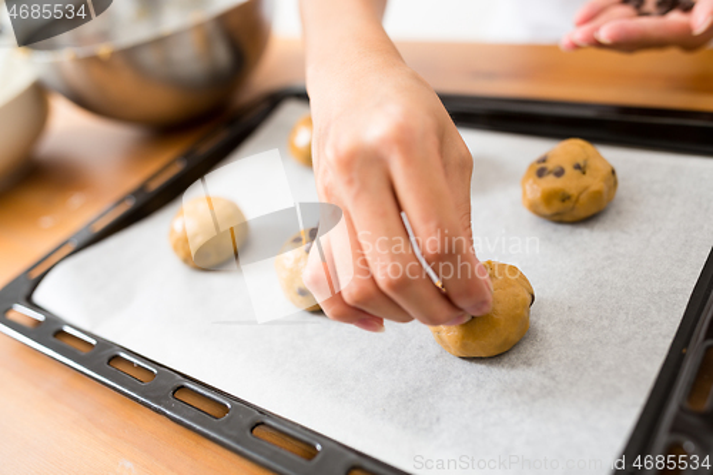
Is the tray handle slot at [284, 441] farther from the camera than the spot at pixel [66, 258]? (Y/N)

N

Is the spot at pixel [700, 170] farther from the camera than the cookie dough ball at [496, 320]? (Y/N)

Y

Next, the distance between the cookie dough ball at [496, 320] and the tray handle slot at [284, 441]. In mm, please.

101 millimetres

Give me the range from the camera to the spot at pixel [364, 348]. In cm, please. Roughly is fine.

35 centimetres

